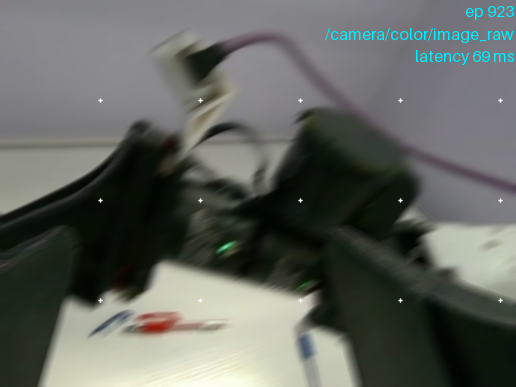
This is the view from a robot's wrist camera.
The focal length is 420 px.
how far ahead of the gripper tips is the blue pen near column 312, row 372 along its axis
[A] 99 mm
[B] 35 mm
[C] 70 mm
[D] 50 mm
[C]
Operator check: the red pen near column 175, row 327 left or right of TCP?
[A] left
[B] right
[A]
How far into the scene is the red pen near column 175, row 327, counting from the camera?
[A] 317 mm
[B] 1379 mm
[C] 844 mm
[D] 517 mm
[D]
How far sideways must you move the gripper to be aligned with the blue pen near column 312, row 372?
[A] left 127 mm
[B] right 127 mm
[B]
